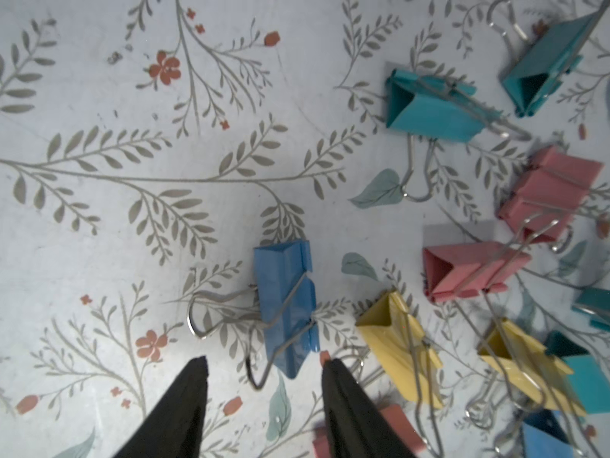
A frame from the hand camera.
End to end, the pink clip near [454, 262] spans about 52 mm.
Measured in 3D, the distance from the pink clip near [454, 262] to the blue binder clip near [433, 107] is 71 mm.
